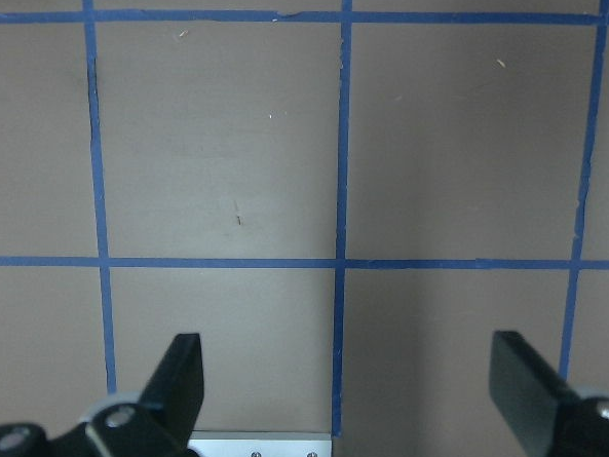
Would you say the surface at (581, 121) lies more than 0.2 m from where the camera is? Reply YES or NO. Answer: YES.
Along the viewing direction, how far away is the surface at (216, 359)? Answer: 0.510 m.
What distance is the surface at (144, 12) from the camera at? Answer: 0.444 m.
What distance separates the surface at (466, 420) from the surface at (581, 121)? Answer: 0.331 m.
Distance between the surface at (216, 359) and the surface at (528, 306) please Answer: 0.330 m.
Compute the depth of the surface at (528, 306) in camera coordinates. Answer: 0.494 m.
